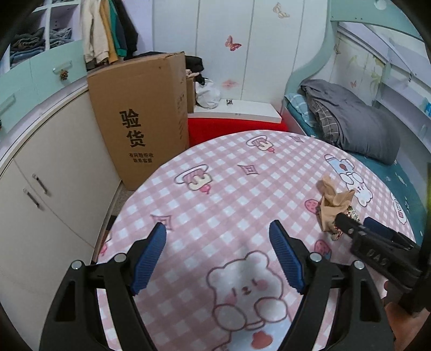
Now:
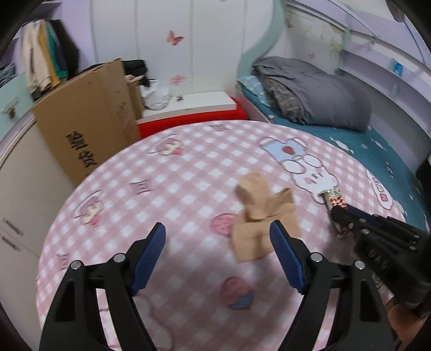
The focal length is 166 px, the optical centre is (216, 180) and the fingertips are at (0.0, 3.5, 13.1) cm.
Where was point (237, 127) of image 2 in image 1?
[309, 142]
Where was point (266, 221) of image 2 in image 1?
[338, 208]
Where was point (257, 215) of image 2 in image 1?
[335, 203]
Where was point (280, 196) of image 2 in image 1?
[347, 193]
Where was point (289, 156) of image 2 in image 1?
[344, 171]
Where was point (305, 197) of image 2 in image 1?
[354, 199]
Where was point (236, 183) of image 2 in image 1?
[316, 181]
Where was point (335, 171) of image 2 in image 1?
[371, 188]
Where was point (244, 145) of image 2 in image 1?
[316, 156]
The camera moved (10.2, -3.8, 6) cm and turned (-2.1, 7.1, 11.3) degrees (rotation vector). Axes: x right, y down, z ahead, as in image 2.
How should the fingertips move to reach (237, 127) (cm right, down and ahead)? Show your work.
In image 1: (309, 142)
Lens distortion: too large to triangulate
Estimated depth ~ 26.6 cm
Right of the camera ~ 3.4 cm
Down from the camera ~ -8.9 cm
Offset = (right, down, depth) - fingertips = (3.4, -8.9, 26.6) - (0.0, 3.5, 13.1) = (3.4, -12.4, 13.5) cm
Would closing now pinch that exact spot? no
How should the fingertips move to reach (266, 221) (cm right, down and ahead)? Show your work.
In image 1: (338, 208)
Lens distortion: too large to triangulate
Estimated depth ~ 14.4 cm
Right of the camera ~ 4.6 cm
Down from the camera ~ 3.7 cm
Offset = (right, down, depth) - fingertips = (4.6, 3.7, 14.4) - (0.0, 3.5, 13.1) = (4.6, 0.2, 1.3) cm
Would closing now pinch that exact spot? maybe
